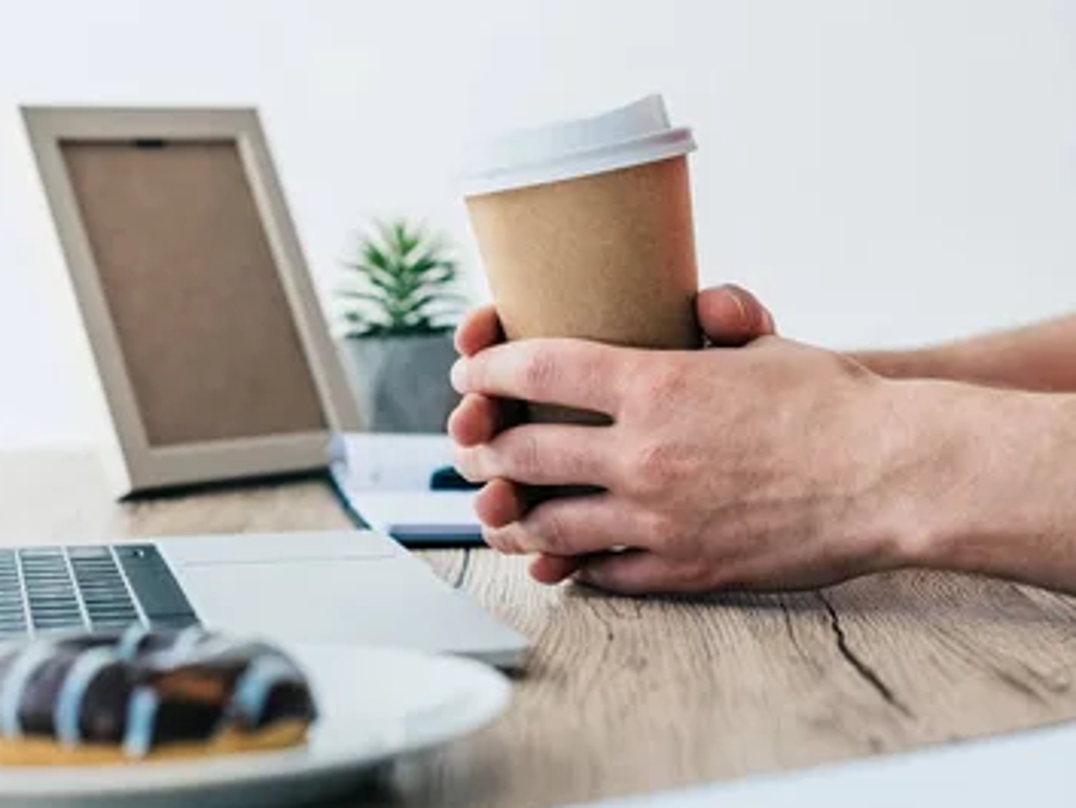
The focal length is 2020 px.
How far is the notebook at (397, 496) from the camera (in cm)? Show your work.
Edge pixels: (335, 488), (477, 488)
Physical size ≈ 10.8 cm
Size in the image = 477 - 335 = 142 px
Depth = focal length · physical size / size in the image = 2020 · 10.8 / 142 = 153.6 cm
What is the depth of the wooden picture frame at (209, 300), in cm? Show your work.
Edge pixels: (141, 106), (249, 481)
Physical size ≈ 34.2 cm
Size in the image = √((249 - 141)² + (481 - 106)²) = 390 px
Depth = focal length · physical size / size in the image = 2020 · 34.2 / 390 = 177.1 cm
